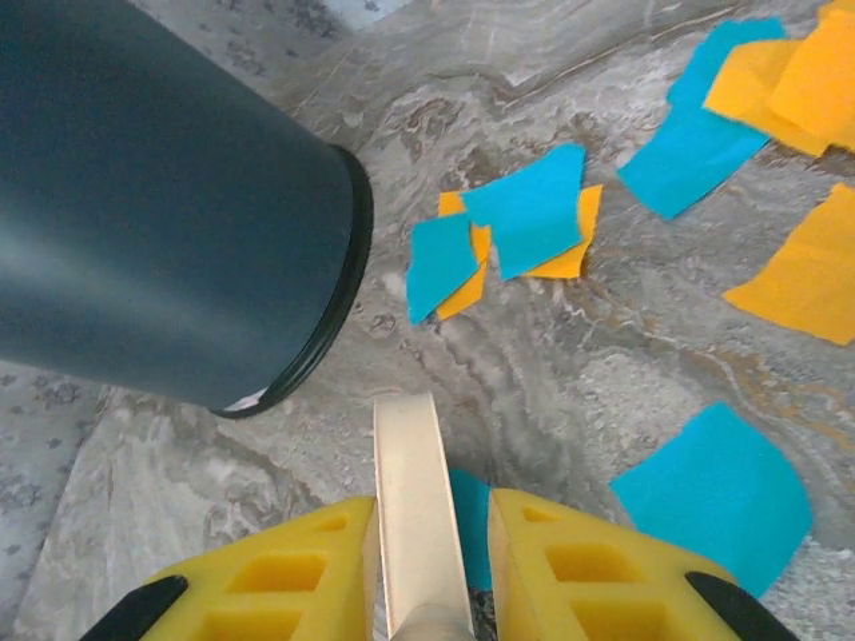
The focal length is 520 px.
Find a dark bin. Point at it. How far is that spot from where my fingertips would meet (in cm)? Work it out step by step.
Where the fingertips would meet: pixel (435, 518), depth ≈ 9.3 cm
Dark bin: pixel (185, 234), depth ≈ 27.1 cm
Forward = object depth - fingertip depth = 27.1 - 9.3 = 17.8 cm
Right of the fingertips ≈ -12.9 cm
Down from the fingertips ≈ -8.1 cm
Distance = sqrt(forward^2 + right^2 + down^2) = sqrt(17.8^2 + (-12.9)^2 + (-8.1)^2) = 23.4 cm
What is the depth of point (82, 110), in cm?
23.1
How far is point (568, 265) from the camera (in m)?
0.245
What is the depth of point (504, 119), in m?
0.310
